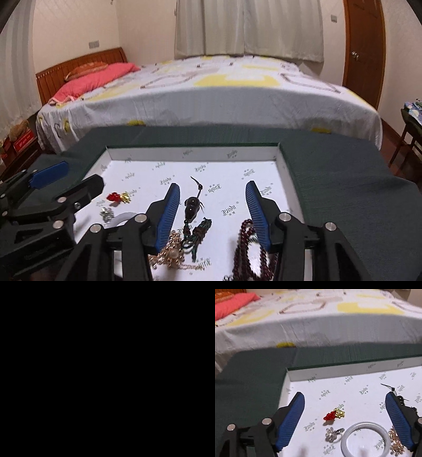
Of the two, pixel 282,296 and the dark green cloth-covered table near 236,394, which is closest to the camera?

the dark green cloth-covered table near 236,394

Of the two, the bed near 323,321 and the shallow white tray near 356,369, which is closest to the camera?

the shallow white tray

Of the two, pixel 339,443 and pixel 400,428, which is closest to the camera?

pixel 400,428

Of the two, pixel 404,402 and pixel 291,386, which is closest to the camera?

pixel 404,402

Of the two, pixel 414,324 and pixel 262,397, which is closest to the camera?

pixel 262,397

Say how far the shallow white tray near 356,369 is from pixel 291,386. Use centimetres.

13.7 cm

